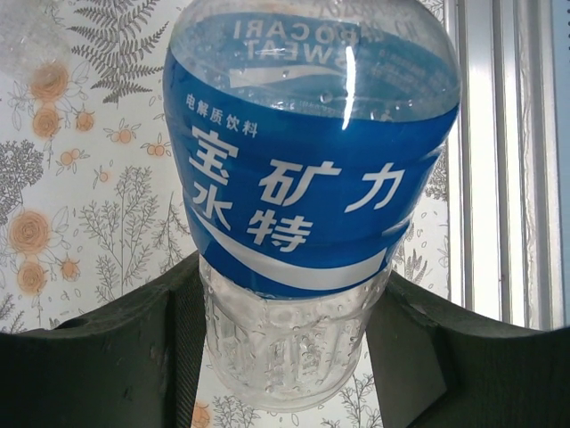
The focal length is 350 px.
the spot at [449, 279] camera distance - 28.9 cm
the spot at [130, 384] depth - 7.4 cm
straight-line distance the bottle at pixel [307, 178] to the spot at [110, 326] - 5.1 cm
